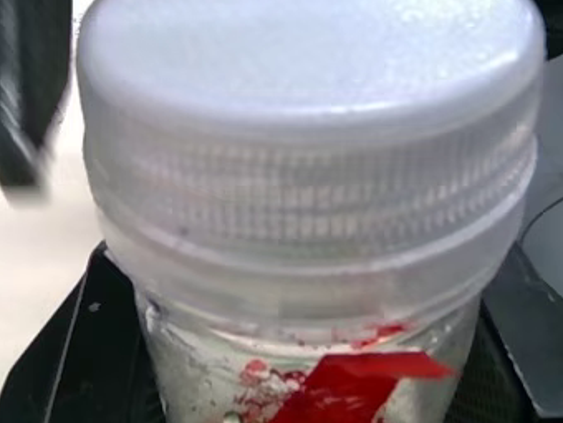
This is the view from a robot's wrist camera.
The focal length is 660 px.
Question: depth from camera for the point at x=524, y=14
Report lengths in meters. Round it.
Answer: 0.06 meters

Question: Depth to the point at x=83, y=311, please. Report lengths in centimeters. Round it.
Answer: 7 centimeters

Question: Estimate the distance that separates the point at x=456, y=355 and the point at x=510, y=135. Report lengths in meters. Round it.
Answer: 0.02 meters

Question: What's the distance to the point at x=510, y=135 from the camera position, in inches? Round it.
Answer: 2 inches

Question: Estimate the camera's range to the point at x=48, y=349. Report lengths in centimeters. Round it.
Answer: 6 centimeters

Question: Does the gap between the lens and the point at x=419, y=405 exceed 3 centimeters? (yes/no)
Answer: yes

